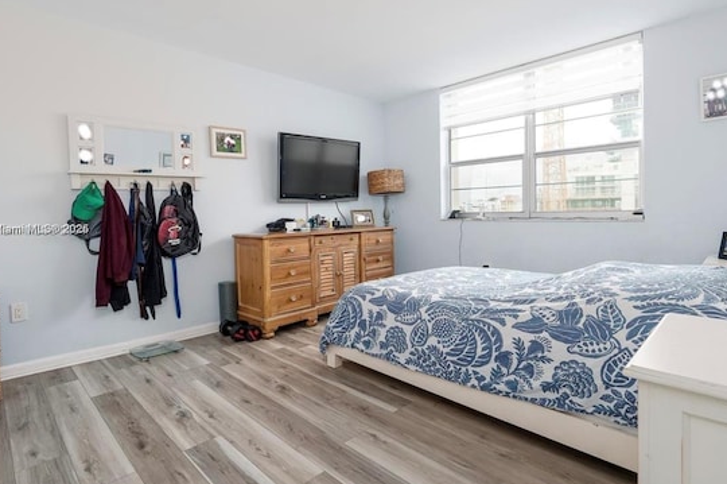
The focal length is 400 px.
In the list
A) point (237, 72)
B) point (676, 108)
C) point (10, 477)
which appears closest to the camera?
point (10, 477)

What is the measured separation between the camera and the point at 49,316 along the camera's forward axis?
104 inches

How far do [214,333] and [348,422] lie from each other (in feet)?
6.22

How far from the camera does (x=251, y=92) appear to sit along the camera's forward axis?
364 centimetres

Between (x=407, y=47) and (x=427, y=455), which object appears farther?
(x=407, y=47)

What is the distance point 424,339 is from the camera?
209 cm

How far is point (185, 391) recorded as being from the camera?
2.31m

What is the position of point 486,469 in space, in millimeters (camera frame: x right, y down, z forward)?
(485, 900, 1627)

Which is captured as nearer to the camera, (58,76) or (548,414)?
(548,414)

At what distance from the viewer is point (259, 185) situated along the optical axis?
148 inches

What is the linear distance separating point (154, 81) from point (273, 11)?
46.0 inches

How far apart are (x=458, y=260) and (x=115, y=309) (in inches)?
125

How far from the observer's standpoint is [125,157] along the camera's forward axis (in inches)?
114

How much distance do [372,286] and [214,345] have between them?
1.49 metres

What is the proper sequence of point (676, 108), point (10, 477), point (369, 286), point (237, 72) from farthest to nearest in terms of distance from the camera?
point (237, 72) > point (676, 108) > point (369, 286) > point (10, 477)

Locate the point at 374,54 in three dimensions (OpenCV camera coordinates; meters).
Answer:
(0.09, -1.62, 3.40)

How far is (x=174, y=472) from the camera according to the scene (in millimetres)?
1590

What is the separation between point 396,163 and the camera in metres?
4.86

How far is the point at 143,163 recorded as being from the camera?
2.98 metres

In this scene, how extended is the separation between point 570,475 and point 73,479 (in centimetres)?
194

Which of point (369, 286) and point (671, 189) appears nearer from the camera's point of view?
point (369, 286)

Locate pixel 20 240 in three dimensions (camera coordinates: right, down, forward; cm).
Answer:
(-225, -1, 251)

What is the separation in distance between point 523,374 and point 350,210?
3.10 m
